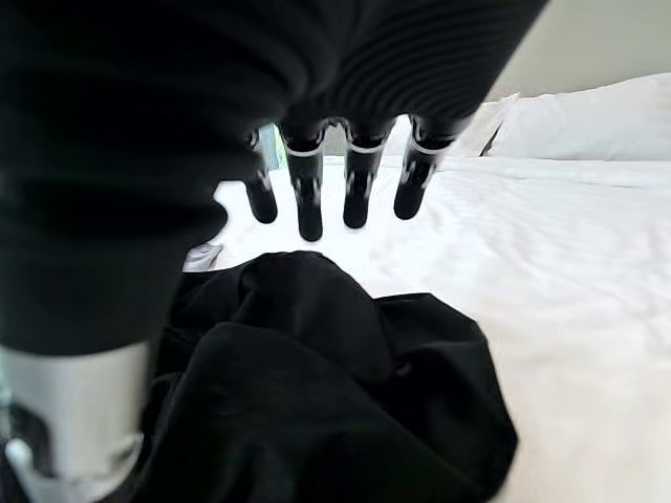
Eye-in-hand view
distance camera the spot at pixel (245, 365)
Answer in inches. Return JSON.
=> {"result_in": 6.0}
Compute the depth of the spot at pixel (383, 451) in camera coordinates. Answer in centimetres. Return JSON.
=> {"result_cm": 12.5}
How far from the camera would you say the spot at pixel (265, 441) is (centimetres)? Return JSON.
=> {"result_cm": 13.5}
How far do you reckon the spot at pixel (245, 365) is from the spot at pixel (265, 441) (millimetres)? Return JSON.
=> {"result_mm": 33}
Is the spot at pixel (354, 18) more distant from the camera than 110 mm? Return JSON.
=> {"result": false}
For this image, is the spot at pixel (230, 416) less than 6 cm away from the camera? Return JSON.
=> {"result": false}
